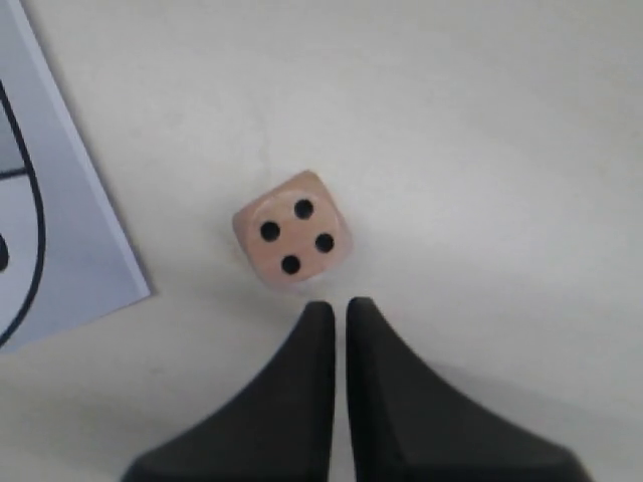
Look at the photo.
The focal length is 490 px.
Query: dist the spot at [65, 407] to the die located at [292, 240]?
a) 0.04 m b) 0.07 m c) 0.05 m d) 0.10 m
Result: d
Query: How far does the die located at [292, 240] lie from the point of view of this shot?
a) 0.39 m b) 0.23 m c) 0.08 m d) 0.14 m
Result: d
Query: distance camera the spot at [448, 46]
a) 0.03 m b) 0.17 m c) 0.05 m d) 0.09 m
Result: b
